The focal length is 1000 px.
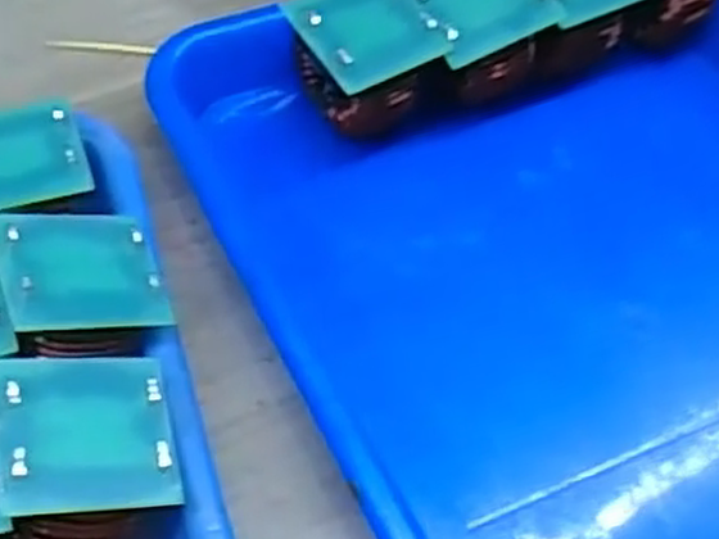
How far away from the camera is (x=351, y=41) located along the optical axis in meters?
0.35

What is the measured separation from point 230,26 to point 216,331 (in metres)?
0.11

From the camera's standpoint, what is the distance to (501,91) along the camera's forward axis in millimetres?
397

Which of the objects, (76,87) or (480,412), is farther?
(76,87)

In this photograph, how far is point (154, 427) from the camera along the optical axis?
0.27 meters

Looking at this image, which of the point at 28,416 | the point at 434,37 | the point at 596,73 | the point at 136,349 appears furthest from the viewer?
the point at 596,73

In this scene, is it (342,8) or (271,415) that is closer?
(271,415)

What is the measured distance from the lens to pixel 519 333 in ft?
1.16

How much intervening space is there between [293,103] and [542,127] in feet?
0.33

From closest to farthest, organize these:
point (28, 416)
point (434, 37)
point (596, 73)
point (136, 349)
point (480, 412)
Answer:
point (28, 416)
point (136, 349)
point (480, 412)
point (434, 37)
point (596, 73)

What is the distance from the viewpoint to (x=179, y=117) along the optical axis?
354 millimetres

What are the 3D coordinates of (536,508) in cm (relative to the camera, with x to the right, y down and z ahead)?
(5.5, 7.4, 30.9)

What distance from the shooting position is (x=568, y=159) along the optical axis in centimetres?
39.8

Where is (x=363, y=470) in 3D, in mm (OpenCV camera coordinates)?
(1, 57, 280)

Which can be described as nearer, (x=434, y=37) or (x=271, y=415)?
(x=271, y=415)

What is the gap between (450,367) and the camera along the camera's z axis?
338mm

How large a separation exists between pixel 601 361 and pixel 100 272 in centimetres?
17.7

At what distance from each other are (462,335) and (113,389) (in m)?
0.13

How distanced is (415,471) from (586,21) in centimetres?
18.8

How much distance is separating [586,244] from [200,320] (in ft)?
0.48

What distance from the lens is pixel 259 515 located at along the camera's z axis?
30.3 cm

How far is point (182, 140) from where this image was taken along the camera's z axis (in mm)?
346

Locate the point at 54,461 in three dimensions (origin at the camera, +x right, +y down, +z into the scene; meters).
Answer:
(-0.077, 0.048, 0.246)
